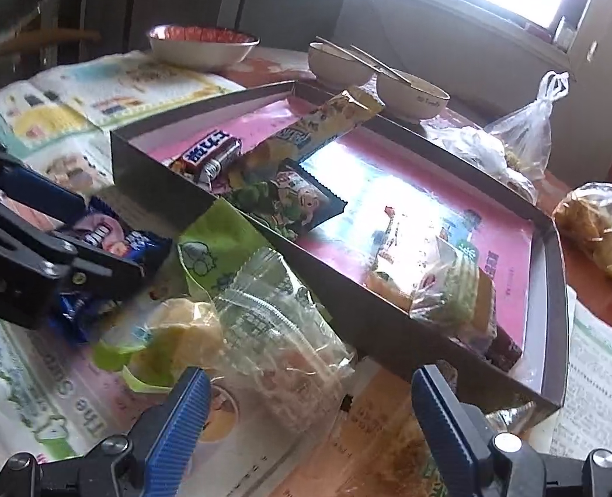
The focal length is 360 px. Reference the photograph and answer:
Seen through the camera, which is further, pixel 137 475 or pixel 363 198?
pixel 363 198

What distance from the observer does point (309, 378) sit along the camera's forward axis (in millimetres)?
121

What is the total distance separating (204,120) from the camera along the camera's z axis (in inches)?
10.94

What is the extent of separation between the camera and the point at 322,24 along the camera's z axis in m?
1.181

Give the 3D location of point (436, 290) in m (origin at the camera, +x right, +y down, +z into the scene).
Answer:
(0.055, 0.017, 0.143)

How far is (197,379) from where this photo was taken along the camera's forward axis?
105mm

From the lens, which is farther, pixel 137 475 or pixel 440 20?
pixel 440 20

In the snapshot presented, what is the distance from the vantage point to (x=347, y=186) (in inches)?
10.74

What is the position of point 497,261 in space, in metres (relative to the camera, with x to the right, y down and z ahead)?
(0.149, 0.008, 0.250)

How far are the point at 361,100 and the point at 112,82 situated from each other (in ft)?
1.078

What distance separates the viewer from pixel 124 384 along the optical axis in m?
0.130

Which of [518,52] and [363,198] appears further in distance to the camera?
[518,52]

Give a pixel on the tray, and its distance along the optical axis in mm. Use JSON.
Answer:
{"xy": [423, 336], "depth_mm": 146}

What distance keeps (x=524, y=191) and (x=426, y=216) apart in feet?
0.484

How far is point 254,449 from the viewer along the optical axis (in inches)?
4.96

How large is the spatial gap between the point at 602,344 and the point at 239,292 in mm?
317

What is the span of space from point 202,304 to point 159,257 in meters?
0.041

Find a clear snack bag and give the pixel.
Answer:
(393, 459)

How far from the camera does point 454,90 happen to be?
1.172m
